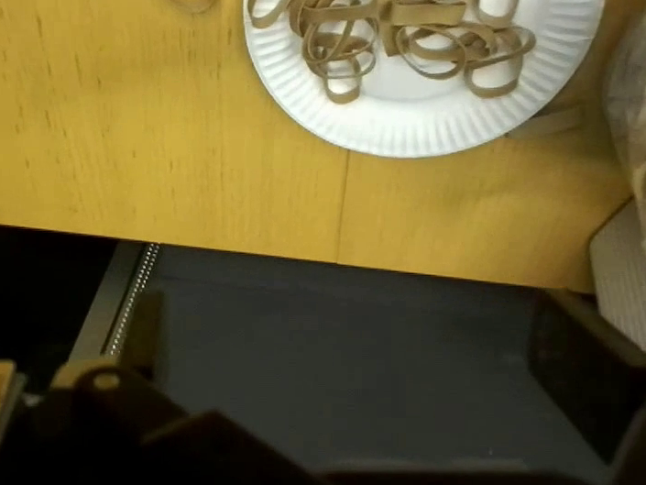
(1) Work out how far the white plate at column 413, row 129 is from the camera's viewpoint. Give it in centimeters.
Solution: Estimated at 52.6 cm.
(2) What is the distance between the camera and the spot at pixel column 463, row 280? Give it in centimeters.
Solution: About 68.3 cm.
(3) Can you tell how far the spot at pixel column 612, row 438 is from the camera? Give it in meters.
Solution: 0.139 m, roughly.
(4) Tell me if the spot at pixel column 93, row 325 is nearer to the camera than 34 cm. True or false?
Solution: false
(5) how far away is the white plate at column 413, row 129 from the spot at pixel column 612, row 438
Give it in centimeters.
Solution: Approximately 40.7 cm.
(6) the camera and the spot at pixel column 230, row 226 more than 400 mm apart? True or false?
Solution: true
